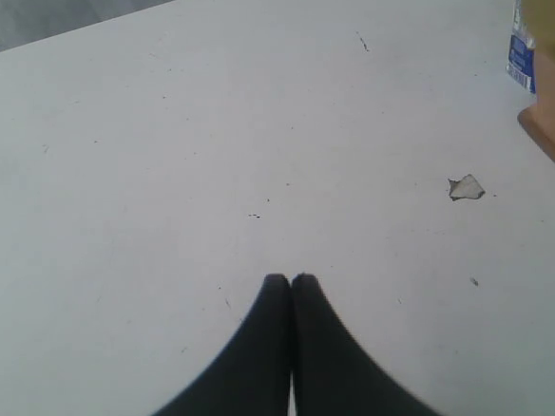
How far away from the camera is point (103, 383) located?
25.7 cm

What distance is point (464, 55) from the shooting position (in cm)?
38.8

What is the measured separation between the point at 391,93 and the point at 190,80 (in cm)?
20.5

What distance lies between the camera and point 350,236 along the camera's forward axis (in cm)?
28.6

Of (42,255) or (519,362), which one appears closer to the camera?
(519,362)

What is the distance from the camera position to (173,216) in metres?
0.335

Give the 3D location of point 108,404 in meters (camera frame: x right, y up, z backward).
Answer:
(-0.086, -0.100, -0.248)

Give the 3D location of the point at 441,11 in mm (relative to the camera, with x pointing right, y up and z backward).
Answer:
(159, 190, -446)

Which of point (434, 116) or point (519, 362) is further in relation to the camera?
point (434, 116)

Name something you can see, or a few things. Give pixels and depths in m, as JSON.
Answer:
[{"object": "white-blue label", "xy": [522, 57], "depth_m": 0.329}, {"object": "small pale flake", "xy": [466, 187], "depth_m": 0.292}]

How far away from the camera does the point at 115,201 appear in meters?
0.361

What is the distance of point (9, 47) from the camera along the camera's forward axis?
62.9 centimetres

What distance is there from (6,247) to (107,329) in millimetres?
133

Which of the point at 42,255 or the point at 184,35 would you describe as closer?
the point at 42,255

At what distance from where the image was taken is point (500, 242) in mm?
259

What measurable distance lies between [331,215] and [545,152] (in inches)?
5.53

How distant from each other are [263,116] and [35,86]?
303 millimetres

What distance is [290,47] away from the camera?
18.37 inches
